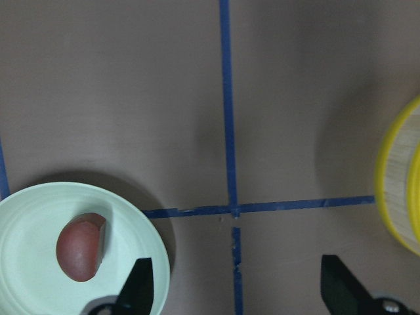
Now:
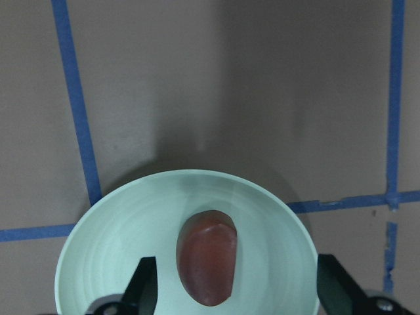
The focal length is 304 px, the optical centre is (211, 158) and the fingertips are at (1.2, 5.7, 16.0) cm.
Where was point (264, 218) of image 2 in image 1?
[131, 221]
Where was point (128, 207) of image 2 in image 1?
[28, 208]
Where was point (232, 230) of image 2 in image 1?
[96, 227]
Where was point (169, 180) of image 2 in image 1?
[56, 189]
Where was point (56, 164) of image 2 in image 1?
out of view
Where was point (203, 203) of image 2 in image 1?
[86, 207]
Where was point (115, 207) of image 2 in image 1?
[17, 206]
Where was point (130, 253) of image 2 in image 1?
[31, 243]
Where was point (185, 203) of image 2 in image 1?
[73, 207]
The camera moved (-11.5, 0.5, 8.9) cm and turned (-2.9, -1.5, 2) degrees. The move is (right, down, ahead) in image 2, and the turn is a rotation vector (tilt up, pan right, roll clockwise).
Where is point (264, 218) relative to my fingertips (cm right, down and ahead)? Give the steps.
In image 1: (131, 221)
Lens distortion: small
Corrected for the turn = (131, 221) rotated by (2.9, 1.5, -2) degrees = (142, 207)
Shift in x = 142 - 264 = -122 px
Pixels from centre = 142 - 211 = -69 px
Depth = (focal length * move right - pixels from centre * move ahead) / shift = (304 * (-11.5) - (-69) * 8.9) / (-122) = (-3496 - (-614.1)) / (-122) = -2881.9 / (-122) = 23.6 cm
Right of the camera = (x - centre x) * depth / focal length = (264 - 211) * 23.6 / 304 = 4.1 cm
Down from the camera = (y - centre y) * depth / focal length = (218 - 158) * 23.6 / 304 = 4.7 cm
From the fingertips = (right, down, depth) - fingertips = (4.1, 4.7, 23.6) - (1.2, 5.7, 16.0) = (2.9, -1.0, 7.6) cm
Between the fingers? no
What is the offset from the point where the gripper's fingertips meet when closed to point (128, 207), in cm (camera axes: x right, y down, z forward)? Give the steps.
In image 1: (28, 208)
Lens distortion: small
Corrected for the turn = (28, 208) rotated by (2.9, 1.5, -2) degrees = (42, 198)
Shift in x = 42 - 128 = -86 px
Pixels from centre = 42 - 211 = -169 px
Depth = (focal length * move right - pixels from centre * move ahead) / shift = (304 * (-11.5) - (-169) * 8.9) / (-86) = (-3496 - (-1504.1)) / (-86) = -1991.9 / (-86) = 23.2 cm
Right of the camera = (x - centre x) * depth / focal length = (128 - 211) * 23.2 / 304 = -6.3 cm
Down from the camera = (y - centre y) * depth / focal length = (207 - 158) * 23.2 / 304 = 3.7 cm
From the fingertips = (right, down, depth) - fingertips = (-6.3, 3.7, 23.2) - (1.2, 5.7, 16.0) = (-7.5, -2.0, 7.2) cm
Between the fingers? no
